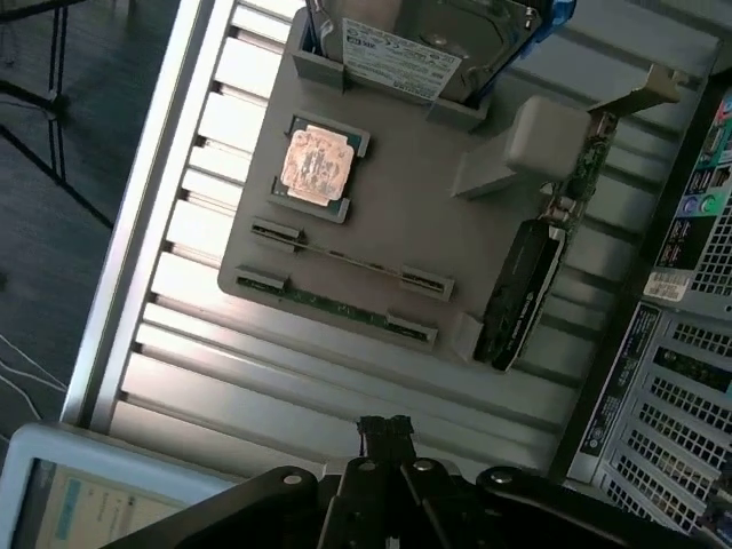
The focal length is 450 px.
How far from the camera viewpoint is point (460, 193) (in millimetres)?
306

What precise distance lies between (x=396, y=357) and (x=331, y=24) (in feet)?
0.731

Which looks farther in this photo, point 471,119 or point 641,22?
point 641,22

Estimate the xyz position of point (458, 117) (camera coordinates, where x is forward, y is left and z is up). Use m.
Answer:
(0.292, -0.061, 0.106)

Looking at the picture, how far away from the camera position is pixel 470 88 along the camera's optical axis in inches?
10.08

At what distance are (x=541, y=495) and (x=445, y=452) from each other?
0.896ft

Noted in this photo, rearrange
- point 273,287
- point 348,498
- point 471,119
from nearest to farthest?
point 348,498 < point 471,119 < point 273,287

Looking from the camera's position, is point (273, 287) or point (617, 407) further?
point (617, 407)

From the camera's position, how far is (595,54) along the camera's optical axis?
1.060 feet

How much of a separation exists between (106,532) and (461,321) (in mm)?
295

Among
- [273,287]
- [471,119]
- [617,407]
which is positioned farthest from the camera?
[617,407]

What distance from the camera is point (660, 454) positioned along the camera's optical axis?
0.287 meters

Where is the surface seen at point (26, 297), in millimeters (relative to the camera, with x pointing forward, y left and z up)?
(1168, 886, -47)

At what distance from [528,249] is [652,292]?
117mm

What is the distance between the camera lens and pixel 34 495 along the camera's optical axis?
12.31 inches

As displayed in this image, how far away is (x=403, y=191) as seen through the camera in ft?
1.049

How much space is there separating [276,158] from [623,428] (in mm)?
317

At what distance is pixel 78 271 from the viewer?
1.158m

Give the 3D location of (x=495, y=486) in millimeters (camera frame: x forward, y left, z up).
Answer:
(96, -28, -44)

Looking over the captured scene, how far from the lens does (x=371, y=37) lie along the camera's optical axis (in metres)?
0.227

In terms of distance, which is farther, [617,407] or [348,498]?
[617,407]

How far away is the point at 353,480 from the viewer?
0.097 m

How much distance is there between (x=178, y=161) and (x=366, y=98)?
0.141 meters
